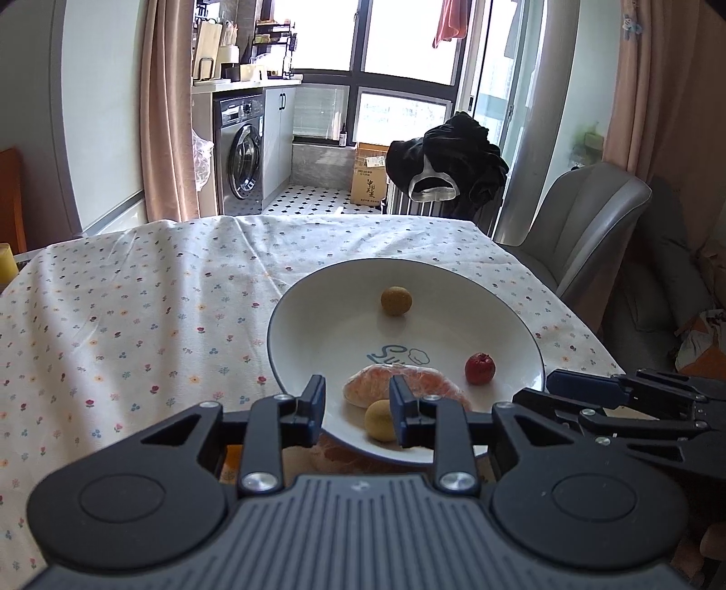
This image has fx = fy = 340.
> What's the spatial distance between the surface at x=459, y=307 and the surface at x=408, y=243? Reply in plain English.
roughly 6.4 inches
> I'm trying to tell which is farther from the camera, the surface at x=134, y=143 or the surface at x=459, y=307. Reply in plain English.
The surface at x=134, y=143 is more distant.
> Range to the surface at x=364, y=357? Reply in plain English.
Depth: 10.4 inches.
